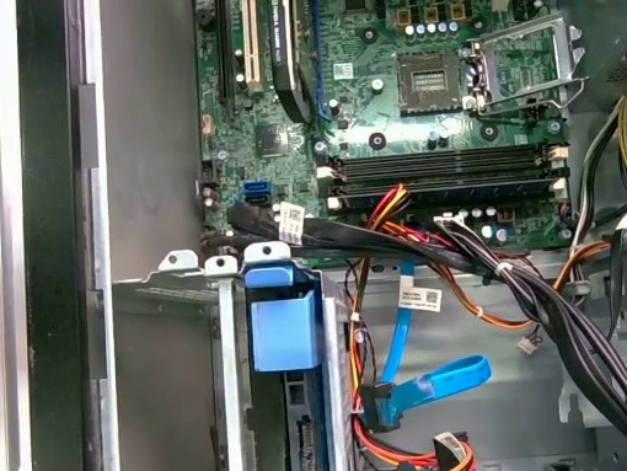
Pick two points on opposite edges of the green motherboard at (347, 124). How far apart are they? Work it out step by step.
Real size ~ 24.2 cm
Edge pixels: (201, 124), (563, 124)
Apparent size = 563 - 201 = 362 px
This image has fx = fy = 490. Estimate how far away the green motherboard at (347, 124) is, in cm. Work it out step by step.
Depth = focal length * real size / apparent size = 490 * 24.2 / 362 = 32.8 cm
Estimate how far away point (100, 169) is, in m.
0.175
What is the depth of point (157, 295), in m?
0.239
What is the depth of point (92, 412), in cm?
16.9
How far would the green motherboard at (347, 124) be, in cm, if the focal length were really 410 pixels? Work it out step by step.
Depth = focal length * real size / apparent size = 410 * 24.2 / 362 = 27.4 cm
